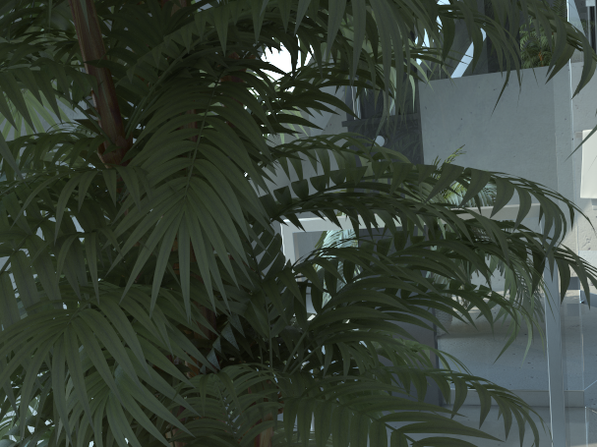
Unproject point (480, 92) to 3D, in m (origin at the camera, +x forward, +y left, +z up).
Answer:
(2.08, -0.42, 0.30)

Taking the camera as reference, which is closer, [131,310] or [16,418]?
[131,310]

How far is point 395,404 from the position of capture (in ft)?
2.86

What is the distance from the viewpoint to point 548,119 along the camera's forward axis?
6.71 feet

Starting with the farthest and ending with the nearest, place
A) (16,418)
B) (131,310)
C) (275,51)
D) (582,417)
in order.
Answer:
(582,417)
(275,51)
(16,418)
(131,310)

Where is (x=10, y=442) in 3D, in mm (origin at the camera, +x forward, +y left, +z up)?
(978, 334, -254)

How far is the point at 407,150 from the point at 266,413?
4.16 feet

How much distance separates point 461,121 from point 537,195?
4.36ft

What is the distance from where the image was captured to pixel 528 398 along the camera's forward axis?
2148mm

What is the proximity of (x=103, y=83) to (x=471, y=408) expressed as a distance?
5.02ft

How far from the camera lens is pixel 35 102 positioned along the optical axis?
1301mm

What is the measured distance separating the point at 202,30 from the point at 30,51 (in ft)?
0.66

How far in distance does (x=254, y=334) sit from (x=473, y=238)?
30 cm

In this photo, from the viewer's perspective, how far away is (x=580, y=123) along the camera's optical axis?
2943 millimetres

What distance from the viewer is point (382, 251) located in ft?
3.47

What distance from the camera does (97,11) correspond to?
3.36ft

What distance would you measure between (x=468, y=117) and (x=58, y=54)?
1281mm

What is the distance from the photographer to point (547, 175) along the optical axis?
2.06 m

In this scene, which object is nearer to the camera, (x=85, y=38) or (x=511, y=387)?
(x=85, y=38)

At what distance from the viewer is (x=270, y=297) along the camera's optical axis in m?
0.93

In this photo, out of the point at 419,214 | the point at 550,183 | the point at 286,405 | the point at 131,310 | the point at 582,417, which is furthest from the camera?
the point at 582,417

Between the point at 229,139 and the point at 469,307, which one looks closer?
the point at 229,139

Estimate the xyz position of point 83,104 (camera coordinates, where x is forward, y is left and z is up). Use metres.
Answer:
(2.42, 0.60, 0.33)
